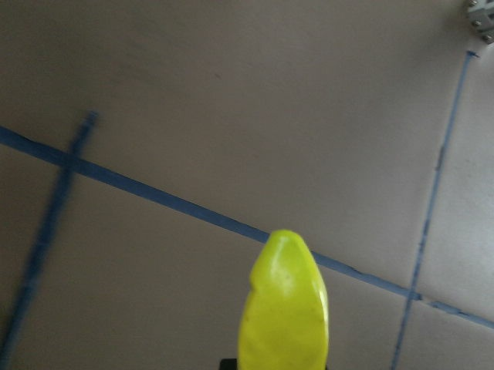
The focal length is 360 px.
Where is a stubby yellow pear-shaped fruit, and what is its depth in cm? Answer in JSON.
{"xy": [283, 335], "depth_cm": 12.1}
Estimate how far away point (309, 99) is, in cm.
29.7
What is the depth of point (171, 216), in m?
0.25
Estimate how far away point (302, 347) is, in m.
0.12
